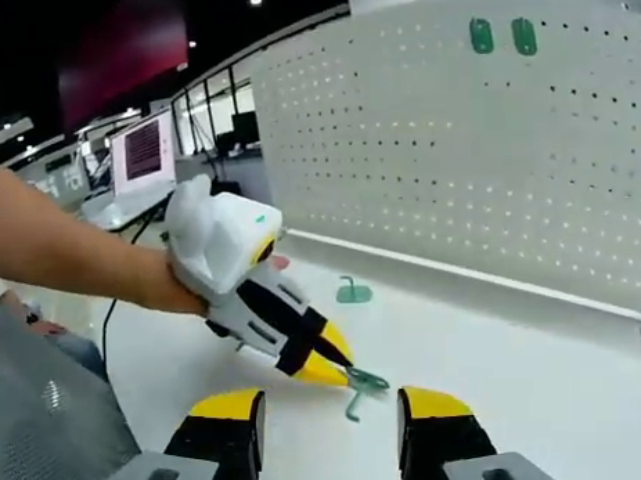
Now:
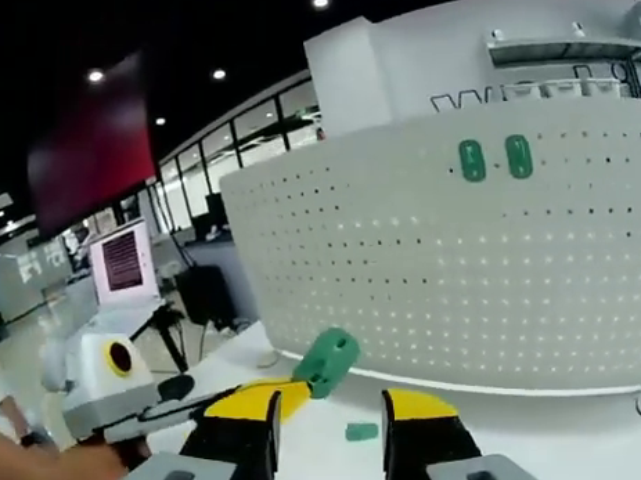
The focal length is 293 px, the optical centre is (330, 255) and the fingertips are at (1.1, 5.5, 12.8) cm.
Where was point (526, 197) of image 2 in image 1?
[531, 75]
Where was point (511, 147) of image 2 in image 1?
[517, 28]
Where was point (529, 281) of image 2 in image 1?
[532, 174]
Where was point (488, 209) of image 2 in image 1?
[495, 83]
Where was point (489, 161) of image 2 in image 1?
[497, 38]
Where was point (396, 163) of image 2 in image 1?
[413, 37]
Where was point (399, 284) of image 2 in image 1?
[409, 166]
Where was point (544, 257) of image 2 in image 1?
[548, 148]
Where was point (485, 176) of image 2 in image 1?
[492, 49]
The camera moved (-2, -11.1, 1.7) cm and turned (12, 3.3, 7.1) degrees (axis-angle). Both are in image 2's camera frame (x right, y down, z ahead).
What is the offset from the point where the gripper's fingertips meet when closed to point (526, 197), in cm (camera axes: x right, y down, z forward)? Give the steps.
Same point in image 1: (531, 75)
Lens distortion: too large to triangulate
Depth ≈ 24.5 cm
Right of the camera ≈ 20.0 cm
Down from the camera ≈ -5.9 cm
From the fingertips = (right, down, depth) - fingertips = (20.0, -5.9, 24.5) - (1.1, 5.5, 12.8) = (18.9, -11.4, 11.7) cm
Between the fingers? no
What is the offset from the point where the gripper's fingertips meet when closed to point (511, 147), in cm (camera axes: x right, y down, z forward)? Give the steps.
Same point in image 1: (517, 28)
Lens distortion: too large to triangulate
Depth ≈ 23.6 cm
Right of the camera ≈ 18.0 cm
Down from the camera ≈ -10.7 cm
From the fingertips = (right, down, depth) - fingertips = (18.0, -10.7, 23.6) - (1.1, 5.5, 12.8) = (16.9, -16.2, 10.8) cm
Between the fingers? no
